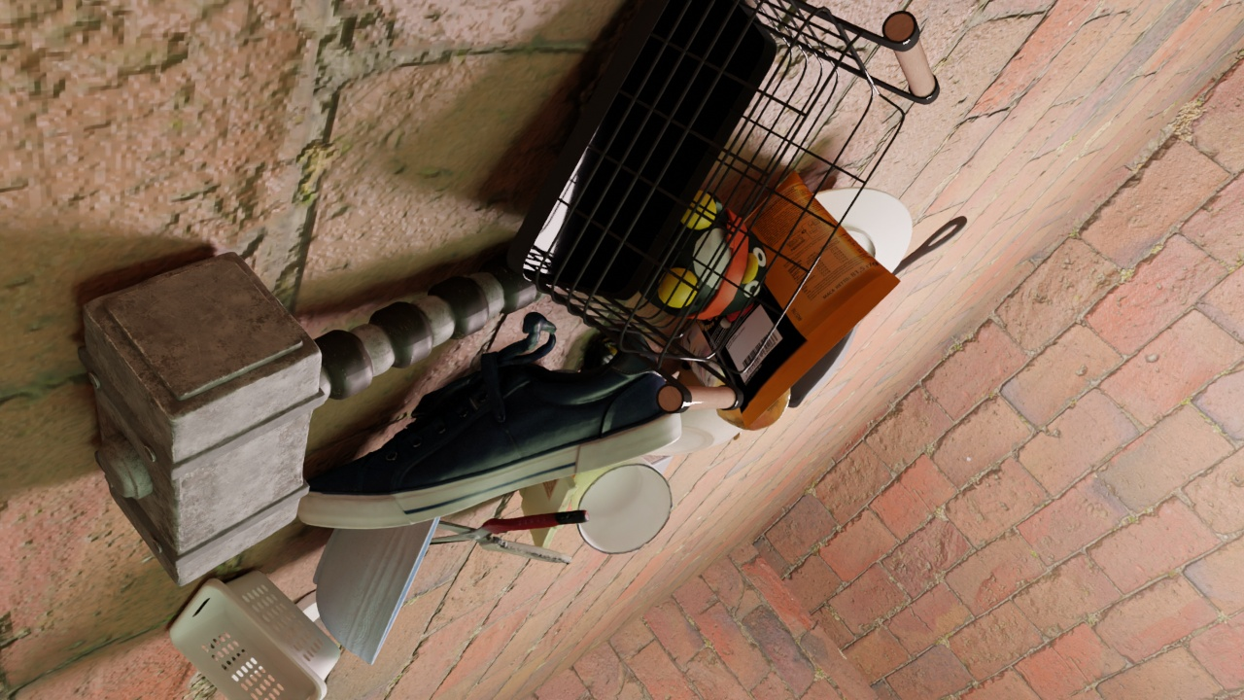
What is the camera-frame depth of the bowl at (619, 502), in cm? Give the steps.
Opposite edges: (577, 505), (673, 505)
Actual span across the line of sight ≈ 10.9 cm
Span in pixels = 673 - 577 = 96 px
Focal length ≈ 890 px
Depth = focal length * actual span / span in pixels = 890 * 10.9 / 96 = 101.1 cm
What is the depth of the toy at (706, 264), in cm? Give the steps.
Opposite edges: (717, 198), (664, 311)
Actual span across the line of sight ≈ 10.0 cm
Span in pixels = sqrt((717 - 664)^2 + (311 - 198)^2) = 125 px
Depth = focal length * actual span / span in pixels = 890 * 10.0 / 125 = 71.2 cm
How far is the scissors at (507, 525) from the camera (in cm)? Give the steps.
Opposite edges: (434, 537), (581, 523)
Actual span across the line of sight ≈ 15.6 cm
Span in pixels = sqrt((581 - 434)^2 + (537 - 523)^2) = 148 px
Depth = focal length * actual span / span in pixels = 890 * 15.6 / 148 = 93.8 cm
